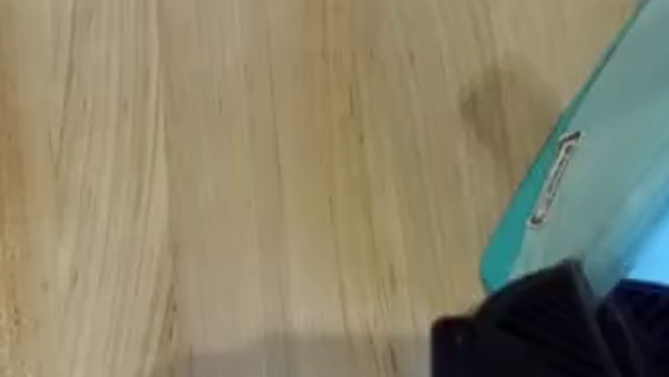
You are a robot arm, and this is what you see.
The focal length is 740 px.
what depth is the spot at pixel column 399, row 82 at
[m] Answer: 0.306
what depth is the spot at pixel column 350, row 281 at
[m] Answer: 0.287
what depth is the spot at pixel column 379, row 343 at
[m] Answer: 0.279
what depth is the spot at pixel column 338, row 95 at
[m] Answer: 0.309
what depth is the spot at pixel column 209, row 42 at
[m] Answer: 0.326
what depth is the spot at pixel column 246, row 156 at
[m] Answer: 0.309
